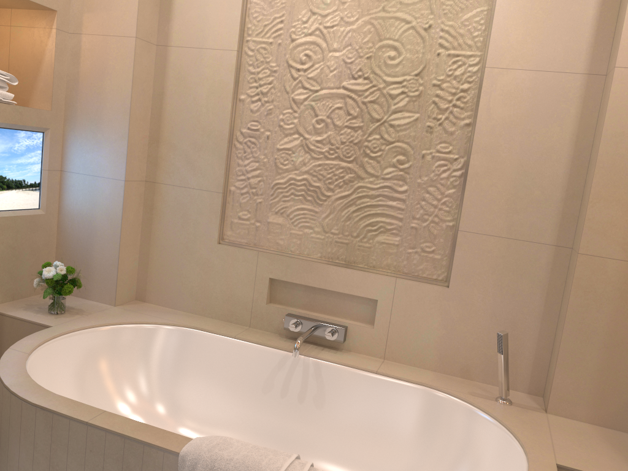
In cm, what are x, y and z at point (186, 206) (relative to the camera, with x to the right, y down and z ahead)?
(-61, -14, 258)

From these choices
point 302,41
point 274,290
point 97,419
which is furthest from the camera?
point 274,290

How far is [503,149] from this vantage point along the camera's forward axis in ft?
6.90

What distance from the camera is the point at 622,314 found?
6.19ft

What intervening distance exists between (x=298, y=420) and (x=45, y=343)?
103 cm

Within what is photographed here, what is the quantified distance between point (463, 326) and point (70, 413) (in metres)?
1.47

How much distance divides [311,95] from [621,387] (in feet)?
5.39

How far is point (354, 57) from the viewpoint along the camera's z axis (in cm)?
229

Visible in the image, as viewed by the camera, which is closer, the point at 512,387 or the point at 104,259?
the point at 512,387

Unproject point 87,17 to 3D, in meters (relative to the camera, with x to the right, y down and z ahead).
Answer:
(-1.04, -1.00, 2.49)

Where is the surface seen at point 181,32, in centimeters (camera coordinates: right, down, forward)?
(-61, -94, 250)

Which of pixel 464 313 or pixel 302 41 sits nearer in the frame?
pixel 464 313

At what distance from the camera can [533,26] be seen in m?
2.03

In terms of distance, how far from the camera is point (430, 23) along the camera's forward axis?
7.12 ft

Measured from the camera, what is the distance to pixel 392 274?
7.56 ft

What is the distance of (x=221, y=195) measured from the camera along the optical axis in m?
2.52

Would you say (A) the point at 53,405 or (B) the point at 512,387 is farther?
(B) the point at 512,387

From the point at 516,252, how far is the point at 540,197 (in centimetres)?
23

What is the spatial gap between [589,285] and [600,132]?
534mm

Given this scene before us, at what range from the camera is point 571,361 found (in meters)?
1.95

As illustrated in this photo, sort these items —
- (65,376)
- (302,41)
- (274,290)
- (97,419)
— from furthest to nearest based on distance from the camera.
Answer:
(274,290), (302,41), (65,376), (97,419)

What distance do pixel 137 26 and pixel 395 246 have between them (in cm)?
149

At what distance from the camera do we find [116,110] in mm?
2483
